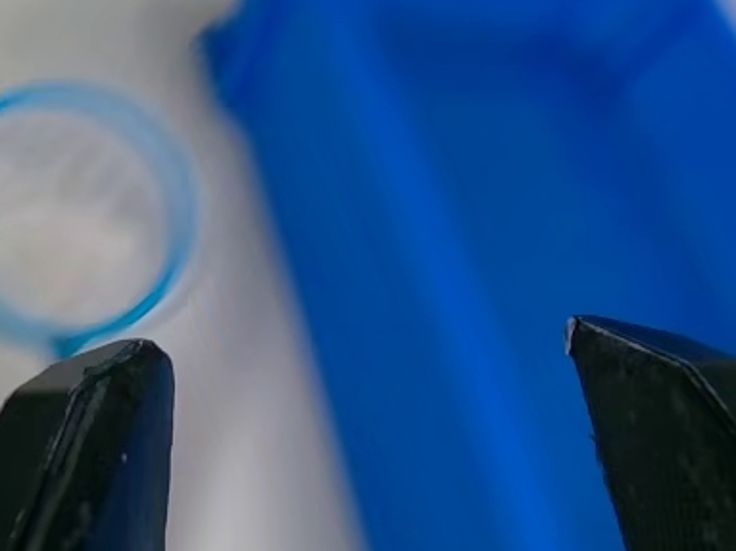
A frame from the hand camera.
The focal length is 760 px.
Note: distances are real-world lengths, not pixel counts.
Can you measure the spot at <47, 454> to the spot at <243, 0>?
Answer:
Looks like 20.9 cm.
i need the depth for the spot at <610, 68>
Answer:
The camera is 34.0 cm from the spot at <610, 68>.
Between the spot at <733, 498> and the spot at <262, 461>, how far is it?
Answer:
Just about 15.4 cm.
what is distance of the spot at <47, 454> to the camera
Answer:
The camera is 6.1 cm from the spot at <47, 454>.
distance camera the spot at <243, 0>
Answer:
Around 24.3 cm.
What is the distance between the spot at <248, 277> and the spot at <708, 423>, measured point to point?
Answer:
That's roughly 17.9 cm.
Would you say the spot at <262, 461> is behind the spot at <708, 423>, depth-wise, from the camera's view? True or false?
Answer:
True
